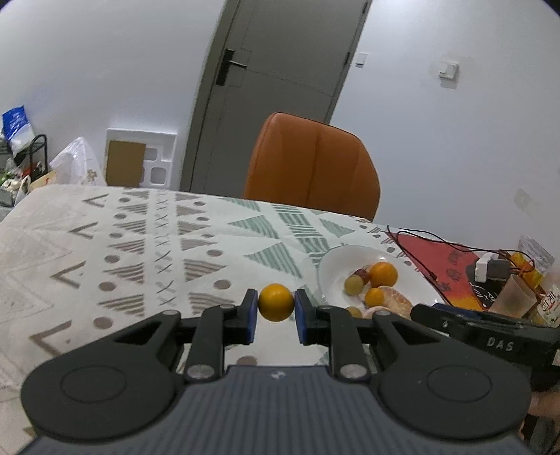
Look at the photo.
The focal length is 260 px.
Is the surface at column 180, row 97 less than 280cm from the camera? Yes
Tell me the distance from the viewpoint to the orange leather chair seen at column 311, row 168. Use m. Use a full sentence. Seen from the camera, the orange leather chair seen at column 311, row 168 lies at a depth of 0.777m.
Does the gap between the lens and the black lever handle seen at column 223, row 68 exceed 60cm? Yes
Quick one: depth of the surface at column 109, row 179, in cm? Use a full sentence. The range from the camera to the surface at column 109, row 179 is 135.4cm.
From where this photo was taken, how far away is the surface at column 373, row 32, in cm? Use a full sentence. The surface at column 373, row 32 has a depth from the camera of 119.9cm.
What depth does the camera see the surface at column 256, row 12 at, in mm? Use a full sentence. The camera sees the surface at column 256, row 12 at a depth of 1117mm.
